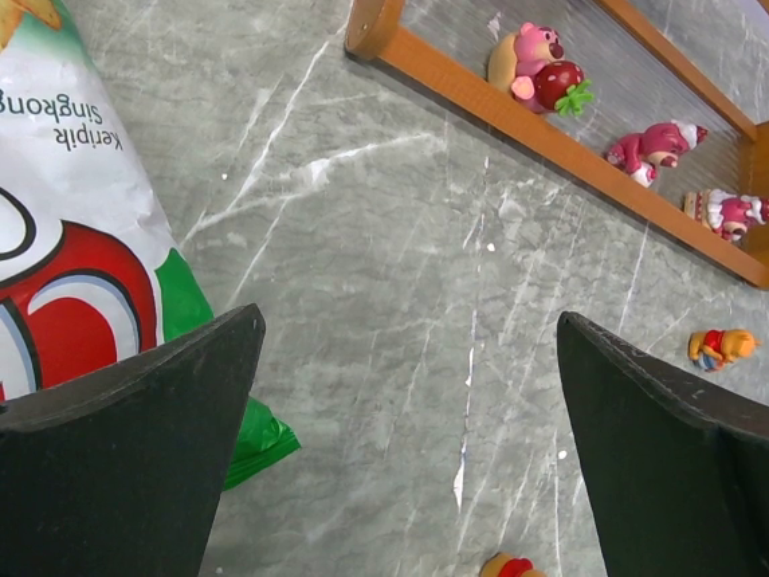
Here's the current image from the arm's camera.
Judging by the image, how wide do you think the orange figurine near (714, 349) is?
3 centimeters

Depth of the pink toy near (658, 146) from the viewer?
39 centimeters

